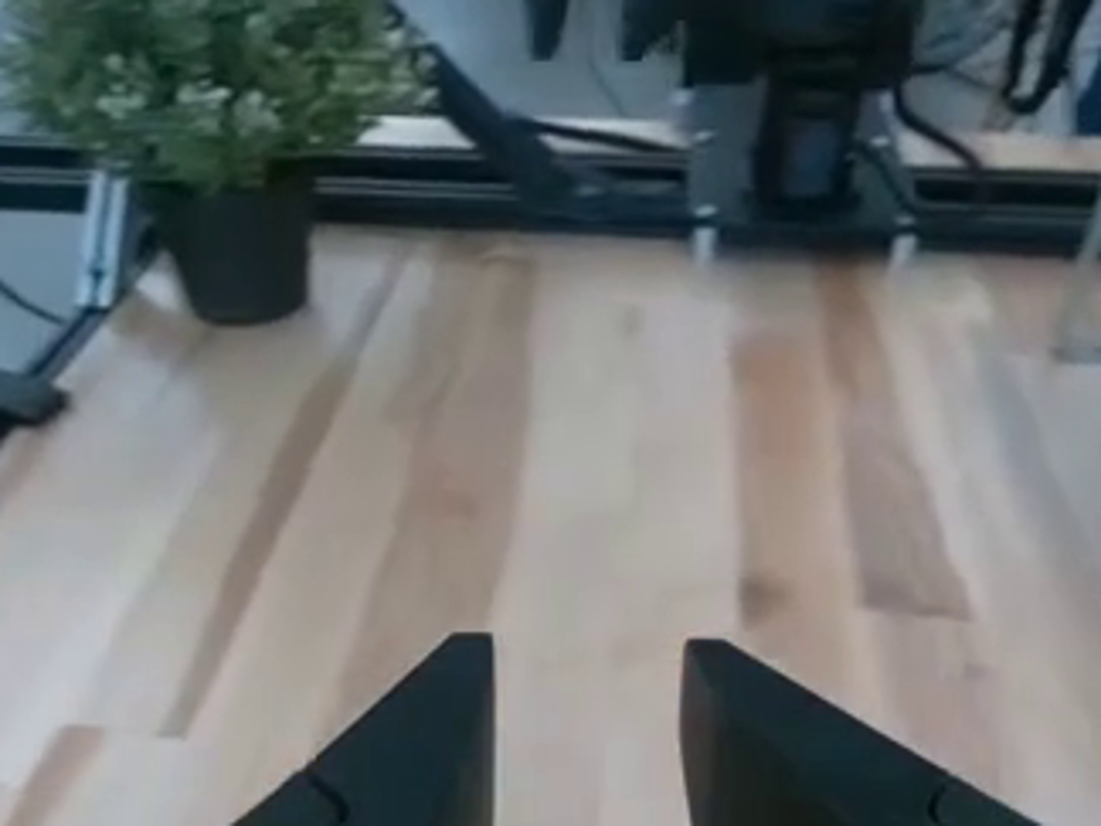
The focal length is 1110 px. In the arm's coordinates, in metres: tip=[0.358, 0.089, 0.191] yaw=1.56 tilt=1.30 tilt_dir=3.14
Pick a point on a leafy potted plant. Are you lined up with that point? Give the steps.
Leafy potted plant: at (202, 25)
Spot straight below the gripper: below the image
Offset right in the image ≈ -0.125 m
Offset up in the image ≈ 0.385 m
Image right, in the arm's axes = (cos(yaw), sin(yaw)) = (cos(1.56), sin(1.56)) = (0.011, 1.000)
Image up, in the arm's axes = (-sin(yaw), cos(yaw)) = (-1.000, 0.011)
Move = offset right × image right + offset up × image up = -0.125 × (0.011, 1.000) + 0.385 × (-1.000, 0.011) = (-0.386, -0.121) m
Goal = tip + move = (0.358, 0.089) + (-0.386, -0.121) = (-0.028, -0.032) m
Distance to move = √((-0.386)² + (-0.121)²) = 0.405 m
Lined up (within 0.02 m)? 0.405 ≥ 0.02, so no
